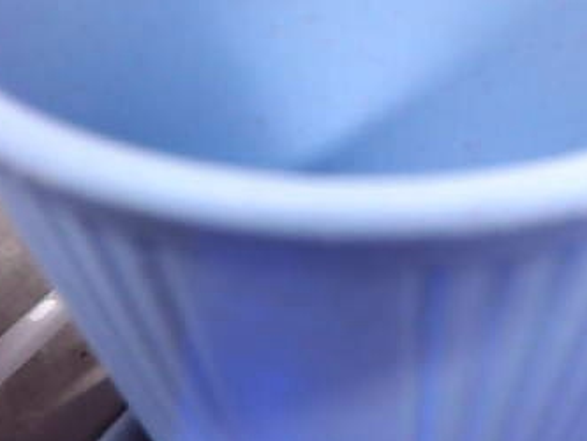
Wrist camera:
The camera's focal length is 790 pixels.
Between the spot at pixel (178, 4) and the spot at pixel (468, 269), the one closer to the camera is the spot at pixel (468, 269).
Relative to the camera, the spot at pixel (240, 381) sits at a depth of 6.3 cm.
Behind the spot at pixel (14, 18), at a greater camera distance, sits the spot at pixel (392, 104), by 3.6 cm.
